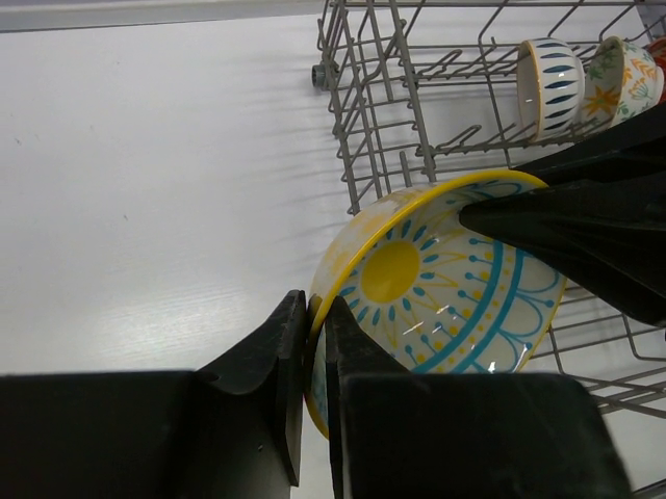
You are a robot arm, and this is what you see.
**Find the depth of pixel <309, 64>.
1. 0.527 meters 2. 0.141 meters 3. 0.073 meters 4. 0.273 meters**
1

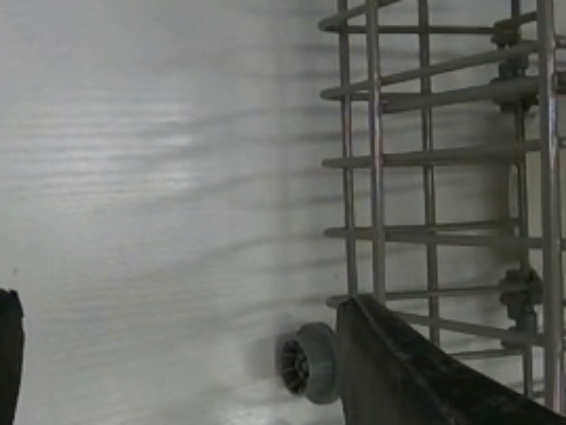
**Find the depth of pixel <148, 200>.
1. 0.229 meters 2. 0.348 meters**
2

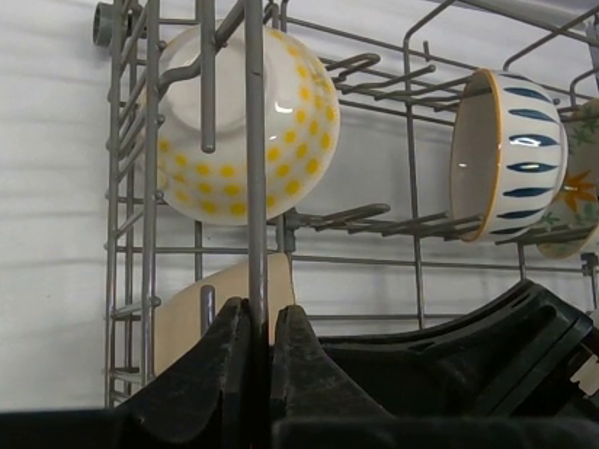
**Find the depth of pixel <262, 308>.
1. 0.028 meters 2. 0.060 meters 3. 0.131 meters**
3

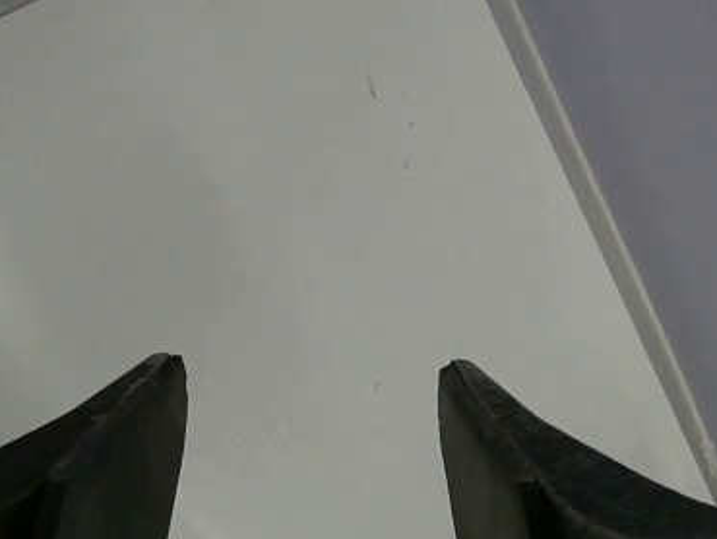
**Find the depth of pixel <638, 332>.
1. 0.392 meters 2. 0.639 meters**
2

